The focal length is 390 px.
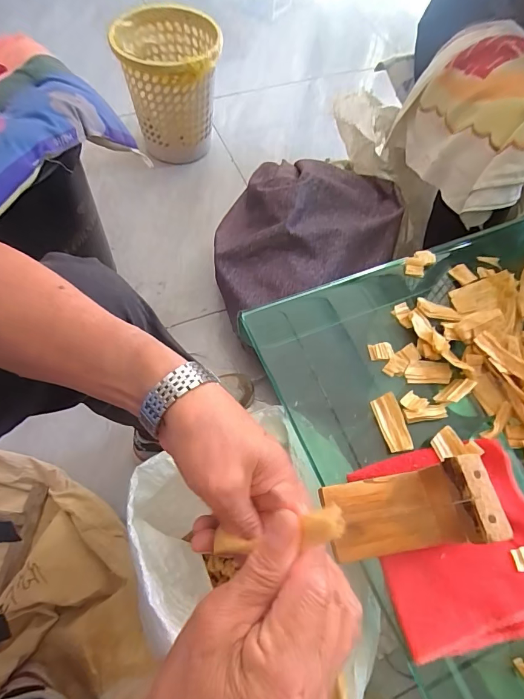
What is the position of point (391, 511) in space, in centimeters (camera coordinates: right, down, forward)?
(10.9, 13.7, 32.5)

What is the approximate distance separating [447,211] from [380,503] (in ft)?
2.130

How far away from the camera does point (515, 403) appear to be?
1.274 ft

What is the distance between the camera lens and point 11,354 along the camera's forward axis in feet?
0.898

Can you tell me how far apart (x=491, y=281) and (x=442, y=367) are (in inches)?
5.41

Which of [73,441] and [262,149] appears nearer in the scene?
[73,441]

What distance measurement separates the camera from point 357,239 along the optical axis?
76.6 centimetres

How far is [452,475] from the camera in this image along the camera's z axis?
0.288m

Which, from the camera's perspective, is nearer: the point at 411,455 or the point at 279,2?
the point at 411,455

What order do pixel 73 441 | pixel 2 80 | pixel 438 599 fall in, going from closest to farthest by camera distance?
pixel 438 599, pixel 2 80, pixel 73 441

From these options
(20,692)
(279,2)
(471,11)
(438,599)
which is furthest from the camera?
(279,2)

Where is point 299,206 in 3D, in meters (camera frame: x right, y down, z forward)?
(0.069, -0.262, 0.745)

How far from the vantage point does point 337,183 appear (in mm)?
794

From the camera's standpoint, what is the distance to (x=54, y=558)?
603 millimetres

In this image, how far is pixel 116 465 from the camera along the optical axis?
0.796 metres

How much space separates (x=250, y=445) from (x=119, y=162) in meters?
1.088

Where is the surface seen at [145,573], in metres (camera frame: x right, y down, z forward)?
(-0.119, 0.229, 0.381)

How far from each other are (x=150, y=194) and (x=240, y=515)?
106.4 cm

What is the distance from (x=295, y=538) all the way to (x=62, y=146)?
0.610 metres

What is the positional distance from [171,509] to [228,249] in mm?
496

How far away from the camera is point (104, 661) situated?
0.555 meters

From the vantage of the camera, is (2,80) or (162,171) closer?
(2,80)

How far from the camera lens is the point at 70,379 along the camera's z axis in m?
0.279
